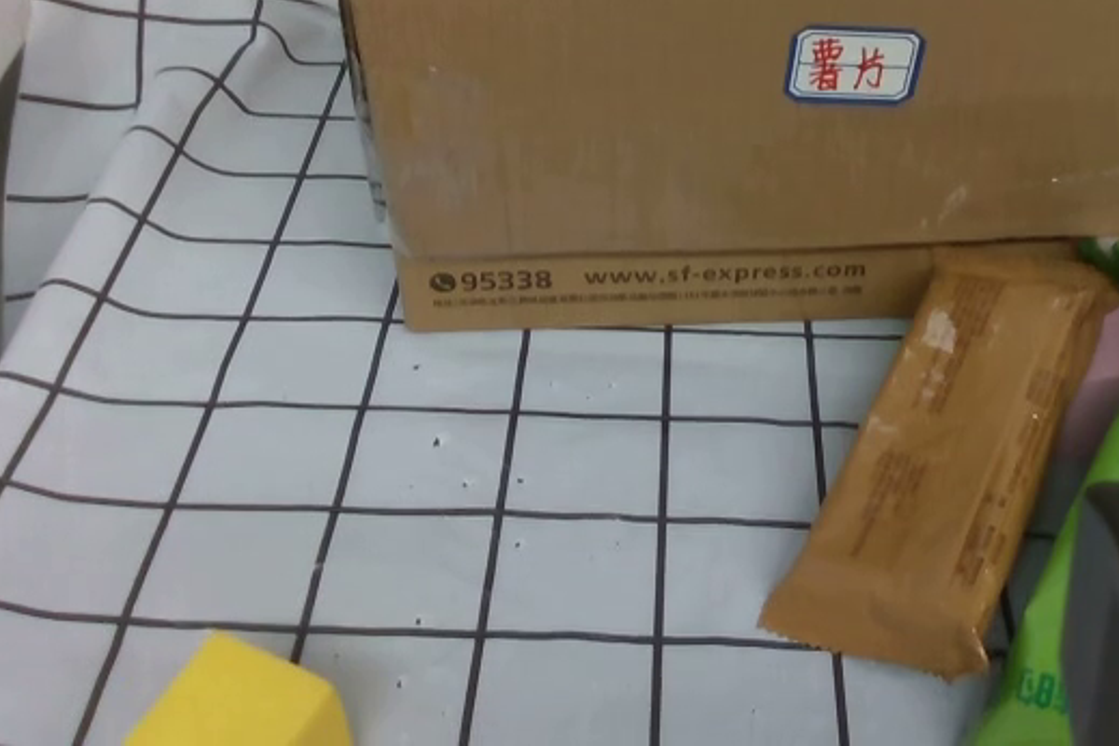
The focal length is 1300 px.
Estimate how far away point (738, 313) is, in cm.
46.0
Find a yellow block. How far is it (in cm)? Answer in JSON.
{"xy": [238, 697], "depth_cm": 31.6}
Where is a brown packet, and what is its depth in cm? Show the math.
Pixel: (895, 578)
Edge pixels: (864, 425), (1036, 489)
Span in the image = sqrt((1036 - 864)^2 + (489 - 425)^2) = 184 px
Actual span: about 5.2 cm
Distance from the camera = focal length * actual span / span in the image = 1300 * 5.2 / 184 = 36.7 cm
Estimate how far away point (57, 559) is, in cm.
38.8
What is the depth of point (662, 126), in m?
0.40
